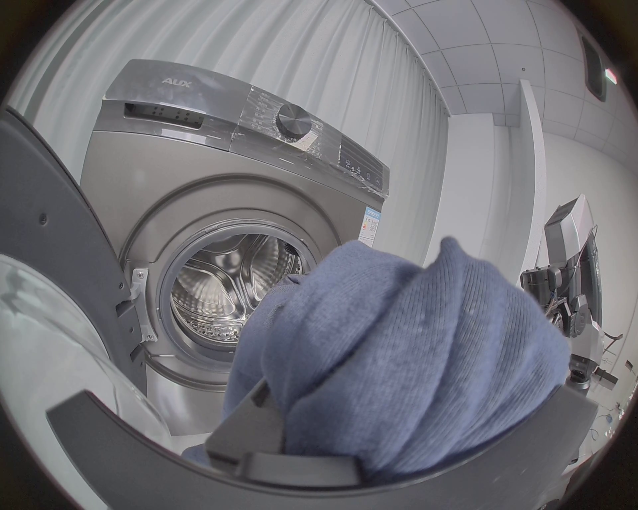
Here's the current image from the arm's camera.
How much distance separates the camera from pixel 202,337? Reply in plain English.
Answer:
Pixel 202,337 has a depth from the camera of 320 mm.
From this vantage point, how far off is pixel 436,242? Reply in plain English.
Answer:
Relative to the camera, pixel 436,242 sits at a depth of 2102 mm.
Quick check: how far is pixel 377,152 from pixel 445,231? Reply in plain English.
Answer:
The Euclidean distance from pixel 377,152 to pixel 445,231 measures 1633 mm.
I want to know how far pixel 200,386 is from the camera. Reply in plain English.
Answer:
Relative to the camera, pixel 200,386 sits at a depth of 266 mm.
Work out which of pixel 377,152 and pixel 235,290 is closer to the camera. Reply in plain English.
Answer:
Between pixel 377,152 and pixel 235,290, the one that comes first in depth is pixel 235,290.
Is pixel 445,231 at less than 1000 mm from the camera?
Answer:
No.
